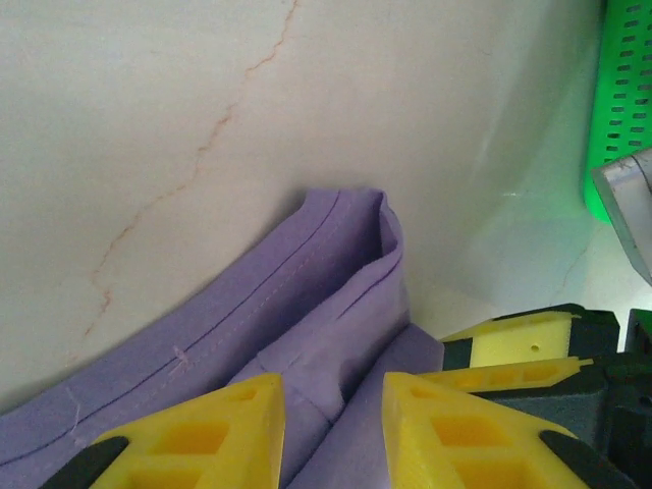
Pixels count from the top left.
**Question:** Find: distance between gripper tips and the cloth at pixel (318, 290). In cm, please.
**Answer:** 6.2

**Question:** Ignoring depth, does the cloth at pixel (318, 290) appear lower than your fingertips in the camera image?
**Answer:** no

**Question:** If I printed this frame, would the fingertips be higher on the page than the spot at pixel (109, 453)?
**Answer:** yes

